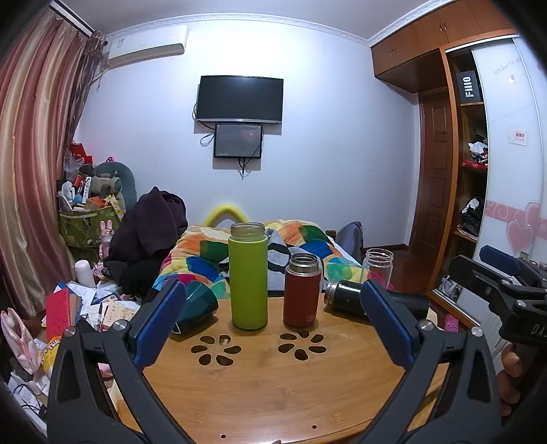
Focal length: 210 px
(1) Which object has less sideways clearance from the picture's left border, the black flask at x=345, y=296 or the tall lime-green cup at x=249, y=277?
A. the black flask
B. the tall lime-green cup
Solution: B.
(2) If someone at the camera is told to take the rightmost of the two, which do they pick, the dark teal cup at x=197, y=306 or the shorter red cup at x=303, y=290?
A. the dark teal cup
B. the shorter red cup
Solution: B.
